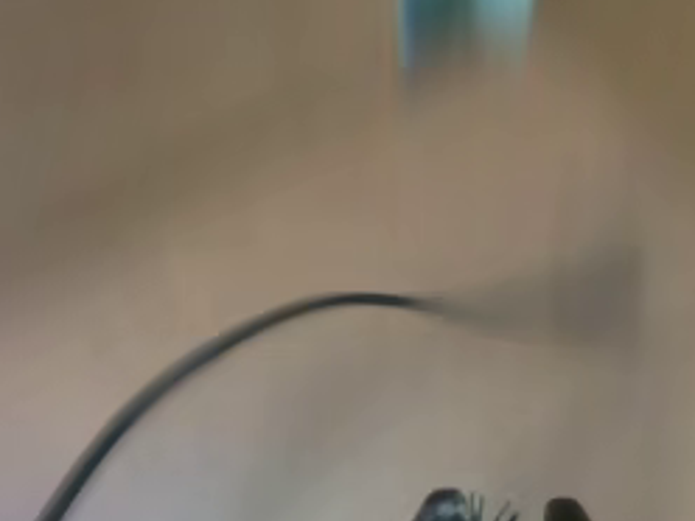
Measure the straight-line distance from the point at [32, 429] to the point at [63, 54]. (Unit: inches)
4.7 in
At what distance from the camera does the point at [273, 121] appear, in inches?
14.5 in
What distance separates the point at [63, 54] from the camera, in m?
0.304 m
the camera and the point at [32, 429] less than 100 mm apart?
no
